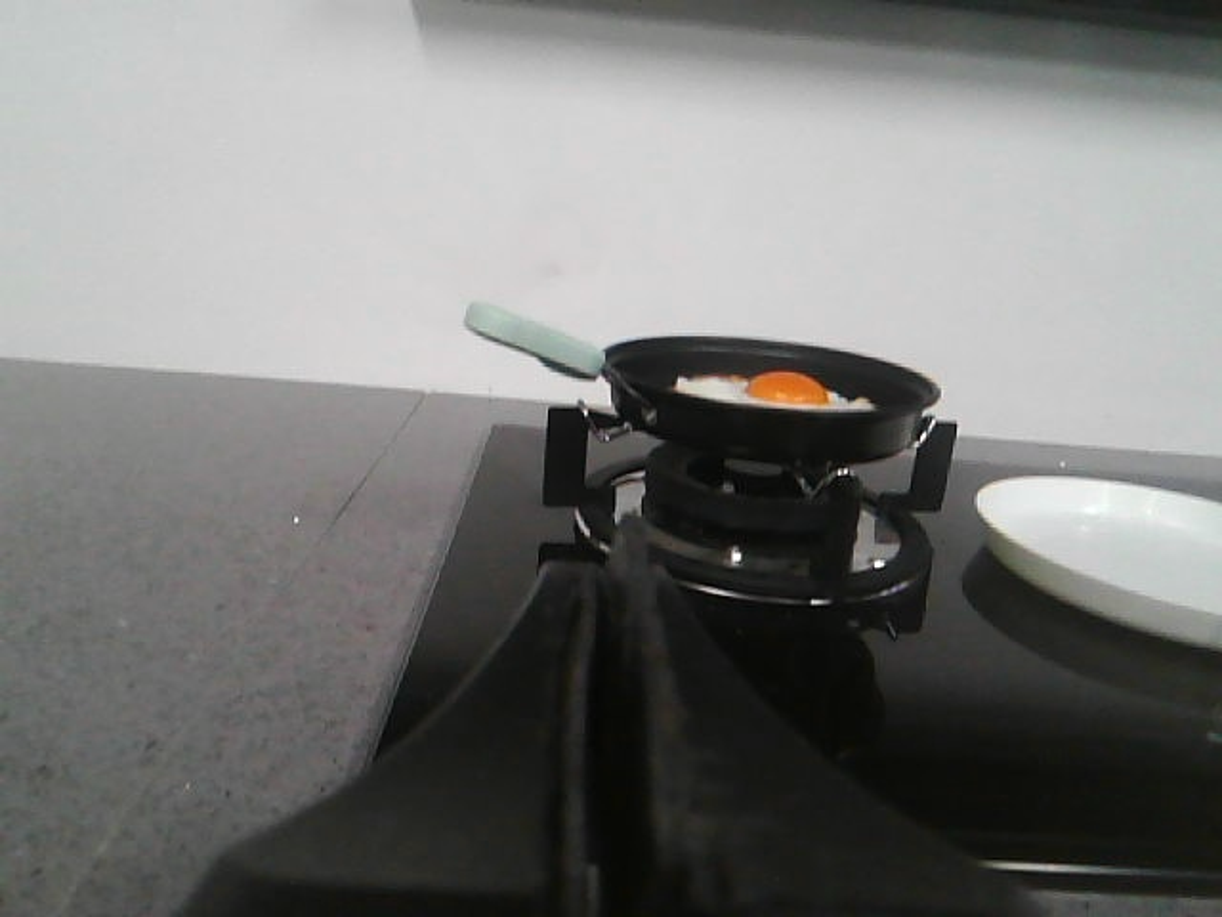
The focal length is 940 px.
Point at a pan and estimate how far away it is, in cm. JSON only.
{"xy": [718, 354], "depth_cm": 53.5}
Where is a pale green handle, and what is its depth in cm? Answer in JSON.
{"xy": [562, 352], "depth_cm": 38.9}
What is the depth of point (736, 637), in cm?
37.6
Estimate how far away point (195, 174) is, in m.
0.69
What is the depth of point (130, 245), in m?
0.70
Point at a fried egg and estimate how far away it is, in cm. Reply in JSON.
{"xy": [770, 390], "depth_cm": 46.9}
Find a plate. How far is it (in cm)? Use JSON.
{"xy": [1127, 553], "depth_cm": 49.0}
